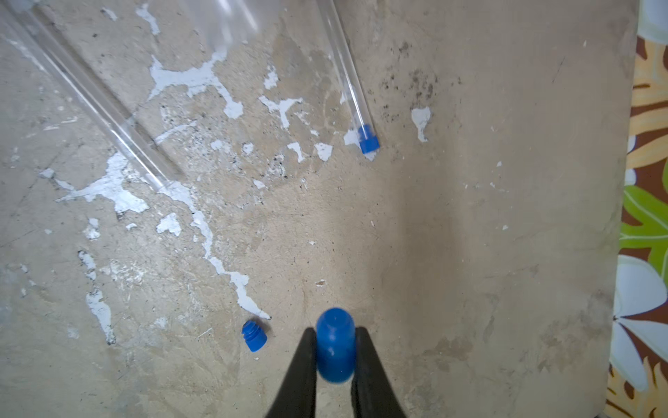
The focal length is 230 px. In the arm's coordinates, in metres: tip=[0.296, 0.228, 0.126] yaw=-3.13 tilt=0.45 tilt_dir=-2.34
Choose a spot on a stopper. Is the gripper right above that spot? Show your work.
Stopper: pixel (335, 347)
Going straight down, the gripper lands at: (334, 342)
Error right in the image ≈ -0.004 m
Error up in the image ≈ 0.009 m, ignoring height (the point only appears below the landing spot because of the viewpoint)
Image right, in the arm's axes = (cos(yaw), sin(yaw)) = (cos(-3.13), sin(-3.13)) = (-1.000, -0.012)
Image up, in the arm's axes = (-sin(yaw), cos(yaw)) = (0.012, -1.000)
Move = error right × image right + error up × image up = -0.004 × (-1.000, -0.012) + 0.009 × (0.012, -1.000) = (0.004, -0.009) m
New position = tip + move = (0.296, 0.228) + (0.004, -0.009) = (0.300, 0.219) m
Length of the move = √(0.004² + (-0.009)²) = 0.010 m
Lined up (within 0.02 m)? 0.010 < 0.02, so yes
